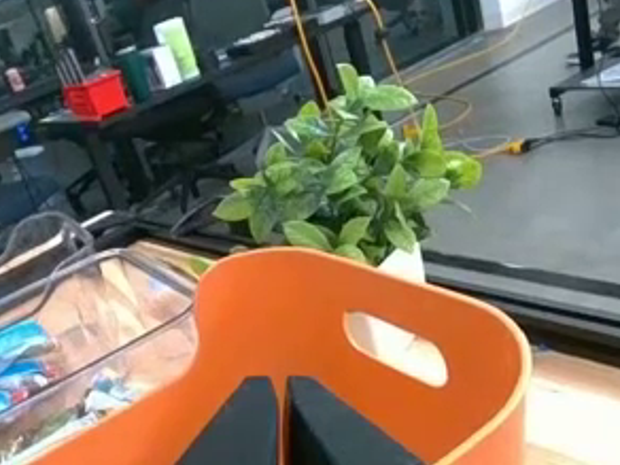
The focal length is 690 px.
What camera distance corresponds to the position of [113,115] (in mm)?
2360

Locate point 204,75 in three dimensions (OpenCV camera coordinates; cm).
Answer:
(-37.3, -54.4, 241.4)

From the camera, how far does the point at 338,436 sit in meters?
0.080

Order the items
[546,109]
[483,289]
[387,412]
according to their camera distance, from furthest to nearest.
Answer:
[546,109] > [483,289] > [387,412]

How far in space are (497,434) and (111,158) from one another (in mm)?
2400

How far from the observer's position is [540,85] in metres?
3.939

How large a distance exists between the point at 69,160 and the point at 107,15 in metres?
1.233

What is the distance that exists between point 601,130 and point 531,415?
311.9cm

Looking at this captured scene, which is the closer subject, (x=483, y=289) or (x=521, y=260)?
(x=483, y=289)

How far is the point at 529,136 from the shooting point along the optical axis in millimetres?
3291

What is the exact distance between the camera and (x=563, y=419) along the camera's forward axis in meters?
0.366

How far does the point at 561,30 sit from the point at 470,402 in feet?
15.717

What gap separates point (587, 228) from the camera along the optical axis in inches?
96.58

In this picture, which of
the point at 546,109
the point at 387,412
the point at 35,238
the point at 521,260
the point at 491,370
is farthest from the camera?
the point at 546,109

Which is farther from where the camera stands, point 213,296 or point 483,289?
point 483,289

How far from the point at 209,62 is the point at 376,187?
2.252m

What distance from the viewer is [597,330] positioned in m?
0.406

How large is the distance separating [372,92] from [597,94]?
343.7 centimetres

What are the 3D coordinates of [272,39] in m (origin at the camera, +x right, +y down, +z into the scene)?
(-0.145, -0.694, 2.551)

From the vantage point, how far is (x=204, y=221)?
28.38 inches

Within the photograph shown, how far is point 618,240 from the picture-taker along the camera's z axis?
2.334 metres

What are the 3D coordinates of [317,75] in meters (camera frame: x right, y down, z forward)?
(0.015, -0.583, 2.657)
